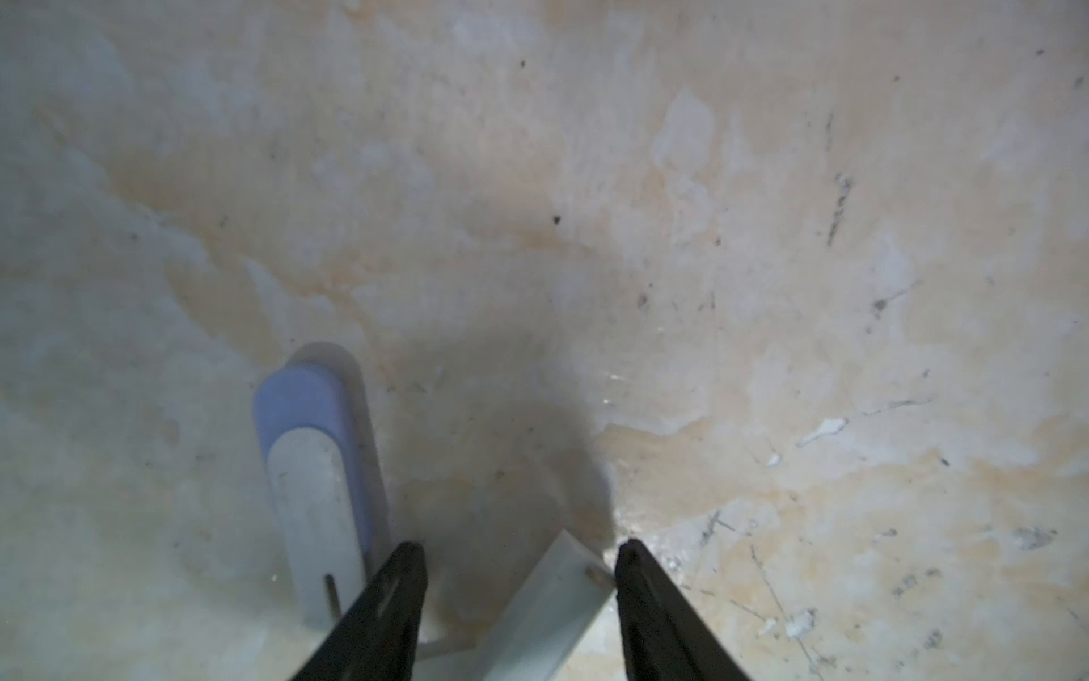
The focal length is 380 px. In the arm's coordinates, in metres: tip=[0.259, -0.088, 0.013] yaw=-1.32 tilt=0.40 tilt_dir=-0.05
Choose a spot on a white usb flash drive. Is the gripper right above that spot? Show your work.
White usb flash drive: pixel (554, 595)
Going straight down, the gripper lands at: (528, 544)
Error right in the image ≈ 0.006 m
Error up in the image ≈ -0.008 m
Image right, in the arm's axes = (cos(yaw), sin(yaw)) = (cos(-1.32), sin(-1.32)) = (0.248, -0.969)
Image up, in the arm's axes = (-sin(yaw), cos(yaw)) = (0.969, 0.248)
Move = error right * image right + error up * image up = 0.006 * (0.248, -0.969) + (-0.008) * (0.969, 0.248) = (-0.006, -0.008) m
New position = tip + move = (0.259, -0.088) + (-0.006, -0.008) = (0.253, -0.096) m
Distance to move = sqrt((-0.006)^2 + (-0.008)^2) = 0.010 m
Lined up (within 0.02 m)? 0.010 < 0.02, so yes
